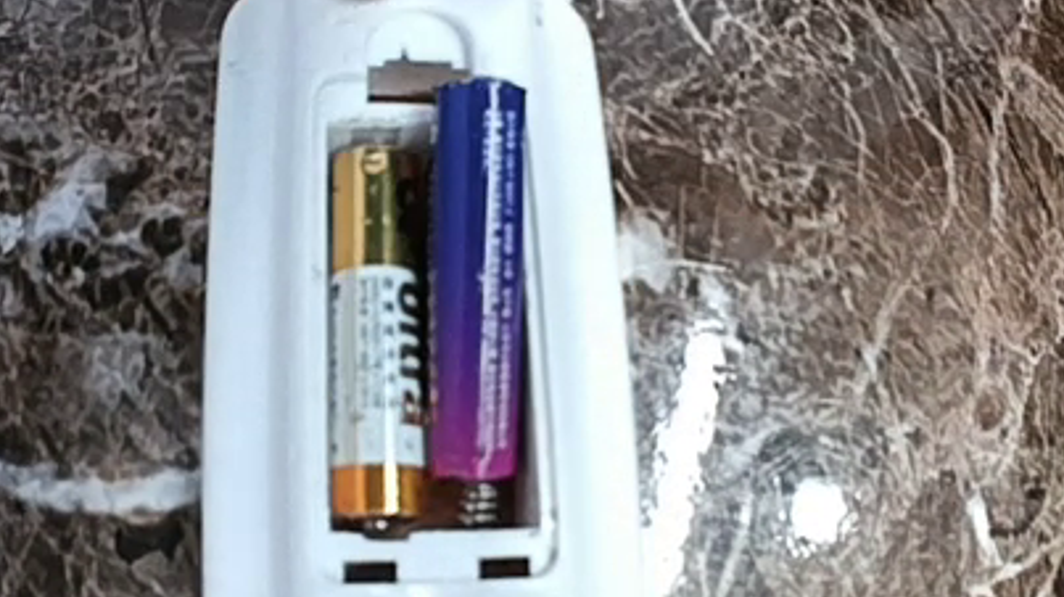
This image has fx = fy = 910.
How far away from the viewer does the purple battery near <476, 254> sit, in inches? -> roughly 3.8 in
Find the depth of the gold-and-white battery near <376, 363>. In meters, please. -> roughly 0.096 m
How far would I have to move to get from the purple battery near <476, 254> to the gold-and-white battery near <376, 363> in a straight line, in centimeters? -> roughly 1.6 cm
